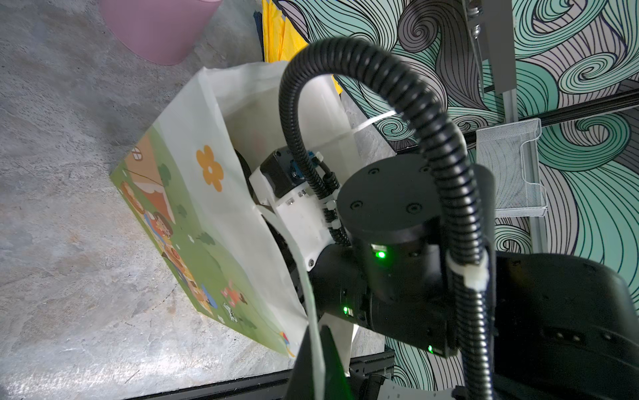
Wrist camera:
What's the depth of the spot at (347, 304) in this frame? 6.3 in
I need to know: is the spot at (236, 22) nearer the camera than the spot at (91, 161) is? No
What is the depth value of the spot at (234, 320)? 9.0 in
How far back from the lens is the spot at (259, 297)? 6.4 in
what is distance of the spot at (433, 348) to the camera 5.0 in
